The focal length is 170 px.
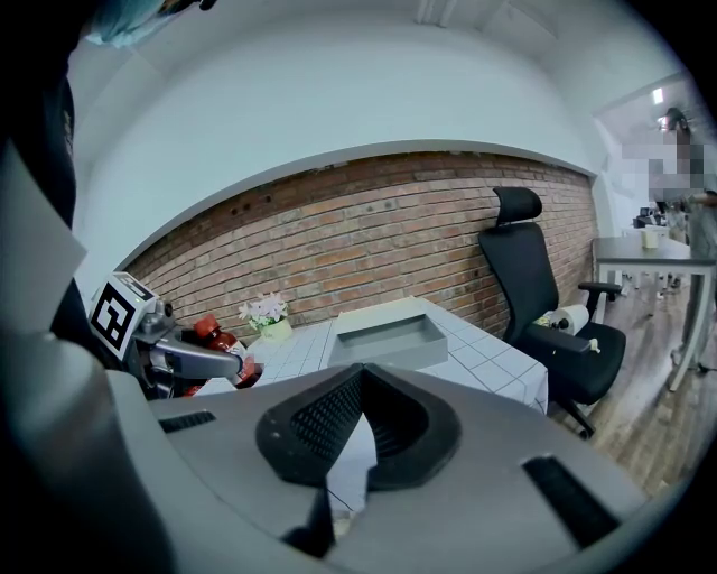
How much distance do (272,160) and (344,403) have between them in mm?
812

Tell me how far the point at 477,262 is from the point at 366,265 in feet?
1.940

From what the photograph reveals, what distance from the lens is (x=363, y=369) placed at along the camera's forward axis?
94 millimetres

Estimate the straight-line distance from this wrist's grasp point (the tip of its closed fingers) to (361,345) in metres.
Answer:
0.366

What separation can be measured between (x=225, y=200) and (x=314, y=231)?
531mm

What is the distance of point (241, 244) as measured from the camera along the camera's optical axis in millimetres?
726

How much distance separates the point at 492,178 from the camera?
2.414 ft

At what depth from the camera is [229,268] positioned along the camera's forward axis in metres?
0.737

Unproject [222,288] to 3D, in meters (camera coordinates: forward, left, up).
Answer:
(0.747, 0.727, -0.027)

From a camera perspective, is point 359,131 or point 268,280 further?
point 268,280

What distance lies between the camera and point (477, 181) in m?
0.735

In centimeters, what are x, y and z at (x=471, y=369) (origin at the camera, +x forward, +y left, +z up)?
(26.2, -20.5, -15.9)

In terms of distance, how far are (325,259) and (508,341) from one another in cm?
94.9

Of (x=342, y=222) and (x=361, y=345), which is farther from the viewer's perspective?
(x=342, y=222)

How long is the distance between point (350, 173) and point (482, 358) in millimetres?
841

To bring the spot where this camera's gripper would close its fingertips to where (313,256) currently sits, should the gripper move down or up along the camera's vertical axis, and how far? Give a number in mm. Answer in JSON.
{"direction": "up", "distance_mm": 177}

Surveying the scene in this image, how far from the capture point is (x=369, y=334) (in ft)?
1.470

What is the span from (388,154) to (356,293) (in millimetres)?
663

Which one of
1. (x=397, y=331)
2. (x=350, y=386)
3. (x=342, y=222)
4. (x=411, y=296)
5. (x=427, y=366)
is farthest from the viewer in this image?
(x=342, y=222)

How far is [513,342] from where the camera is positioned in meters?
0.605

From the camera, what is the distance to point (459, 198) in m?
0.744

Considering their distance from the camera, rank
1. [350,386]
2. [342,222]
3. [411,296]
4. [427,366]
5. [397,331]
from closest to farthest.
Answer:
[350,386]
[427,366]
[397,331]
[411,296]
[342,222]

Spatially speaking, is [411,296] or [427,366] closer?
[427,366]

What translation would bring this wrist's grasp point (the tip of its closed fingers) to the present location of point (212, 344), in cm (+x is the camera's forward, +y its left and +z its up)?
(5.7, 17.7, -2.3)

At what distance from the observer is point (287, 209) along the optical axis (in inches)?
28.19

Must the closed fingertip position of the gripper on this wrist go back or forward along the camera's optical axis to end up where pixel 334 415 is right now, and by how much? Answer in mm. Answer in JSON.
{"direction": "back", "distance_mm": 39}

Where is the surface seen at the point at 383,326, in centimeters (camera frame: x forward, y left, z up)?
(44.0, -6.2, -11.5)
